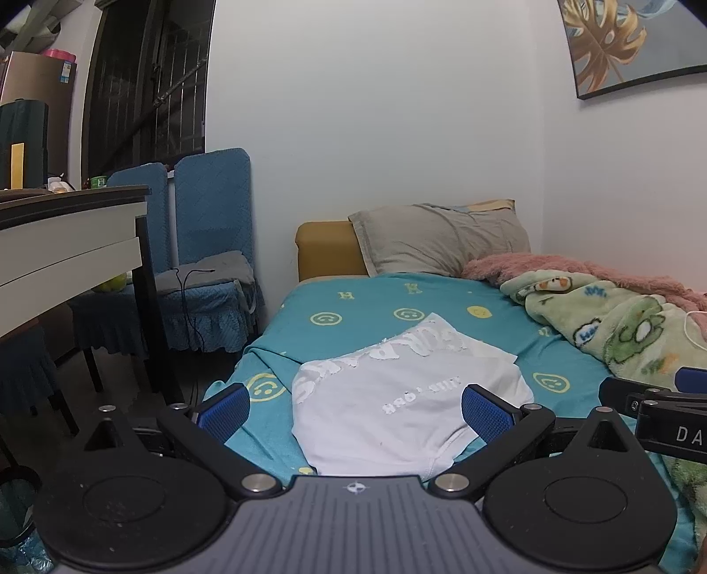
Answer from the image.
Depth estimate for the spot at pixel <84, 259>, please. I need it in cm. Answer in a sentence.
Answer:
It's about 47.1 cm away.
How far from the camera would you say the spot at pixel <425, 156> is, in cm? Answer in a sentence.
Answer:
It's 123.1 cm away.
Where along the depth axis is the spot at pixel <208, 243>, counting from the camera, in cm? Tell me briefly.
Answer:
129.1 cm, roughly.
Farther one, the spot at pixel <228, 133> or the spot at pixel <257, 534>? Answer in a sentence.
Answer:
I think the spot at pixel <228, 133>.
Need depth of the spot at pixel <241, 194> from the camera. I need it in cm. Tell me briefly.
Answer:
Estimated at 126.1 cm.
